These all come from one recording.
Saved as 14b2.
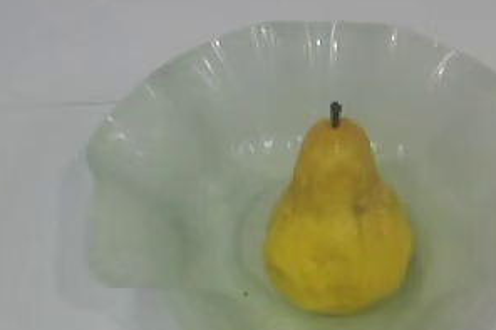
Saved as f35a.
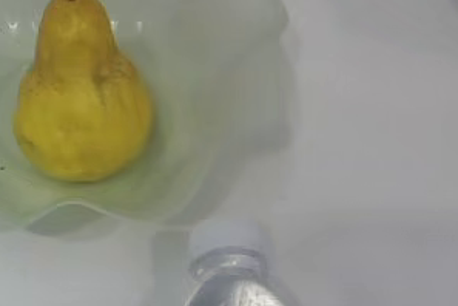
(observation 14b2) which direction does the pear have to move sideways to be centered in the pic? left
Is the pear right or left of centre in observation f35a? left
